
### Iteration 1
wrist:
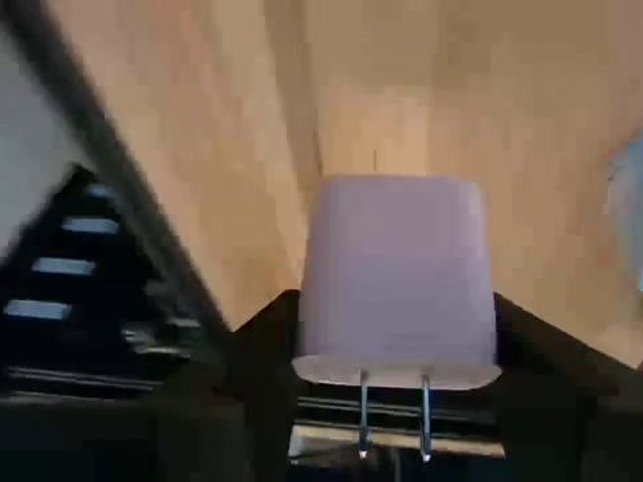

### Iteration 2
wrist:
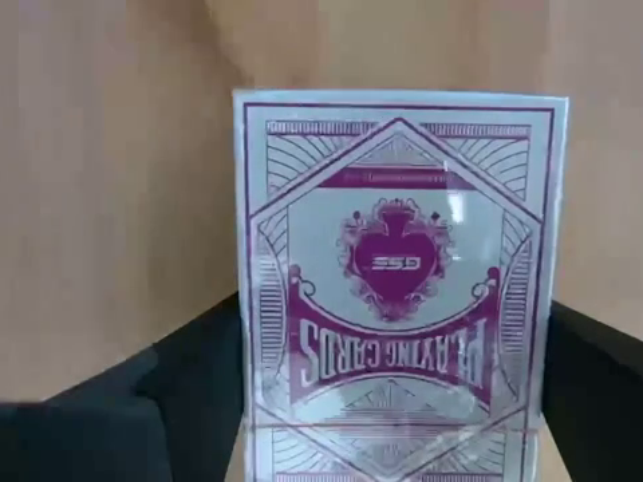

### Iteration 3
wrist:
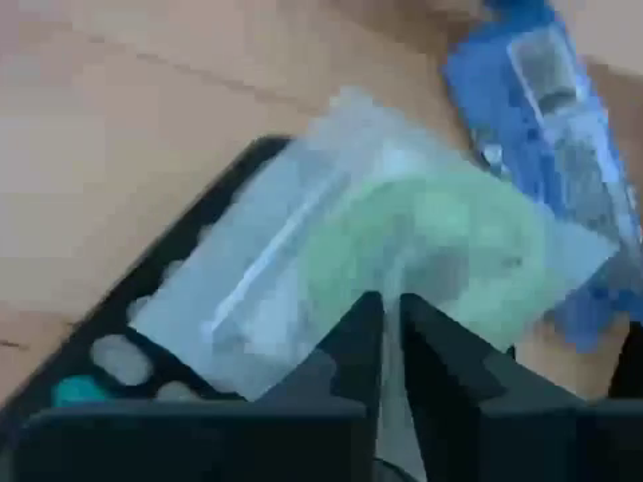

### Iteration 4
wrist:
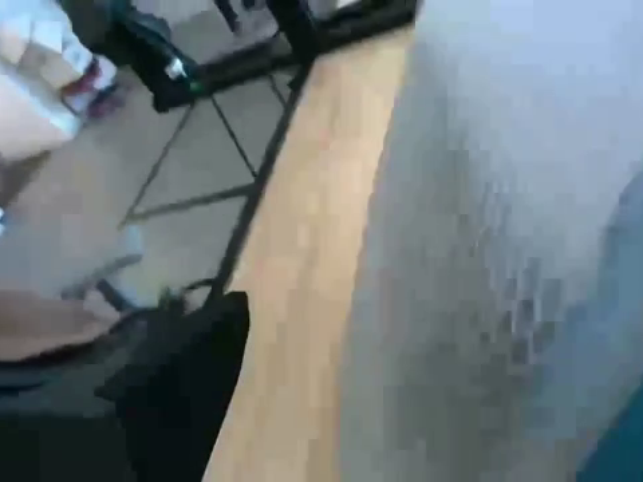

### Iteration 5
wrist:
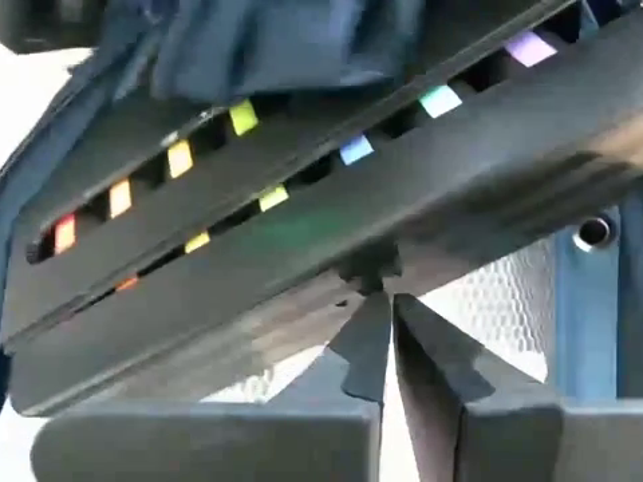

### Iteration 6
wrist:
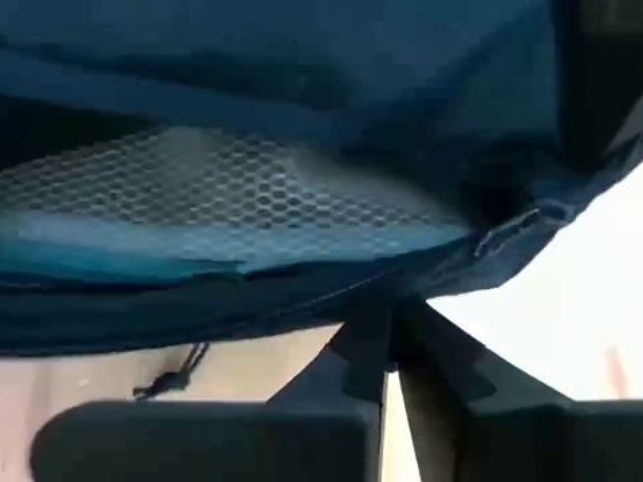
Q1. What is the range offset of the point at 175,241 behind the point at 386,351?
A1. 0.045 m

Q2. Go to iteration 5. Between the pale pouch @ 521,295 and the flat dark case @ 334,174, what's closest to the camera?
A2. The flat dark case

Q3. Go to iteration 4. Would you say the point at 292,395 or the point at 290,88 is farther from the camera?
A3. The point at 290,88

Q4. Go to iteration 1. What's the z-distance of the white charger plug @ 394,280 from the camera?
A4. 0.084 m

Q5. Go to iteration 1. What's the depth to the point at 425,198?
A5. 0.093 m

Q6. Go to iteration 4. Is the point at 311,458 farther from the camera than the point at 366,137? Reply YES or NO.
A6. NO

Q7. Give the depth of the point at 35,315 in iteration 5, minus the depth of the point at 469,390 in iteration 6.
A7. 0.067 m

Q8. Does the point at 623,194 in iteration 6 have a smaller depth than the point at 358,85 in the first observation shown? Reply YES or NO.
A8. NO

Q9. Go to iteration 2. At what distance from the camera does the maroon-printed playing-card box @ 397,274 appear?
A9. 0.085 m

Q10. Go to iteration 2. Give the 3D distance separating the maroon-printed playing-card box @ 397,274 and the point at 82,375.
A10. 0.115 m

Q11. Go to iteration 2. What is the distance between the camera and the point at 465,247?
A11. 0.083 m

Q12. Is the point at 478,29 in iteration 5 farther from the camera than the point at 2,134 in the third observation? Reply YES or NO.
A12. NO

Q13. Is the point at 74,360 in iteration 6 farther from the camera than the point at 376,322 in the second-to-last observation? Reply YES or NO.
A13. YES

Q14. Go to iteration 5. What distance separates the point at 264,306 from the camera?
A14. 0.101 m

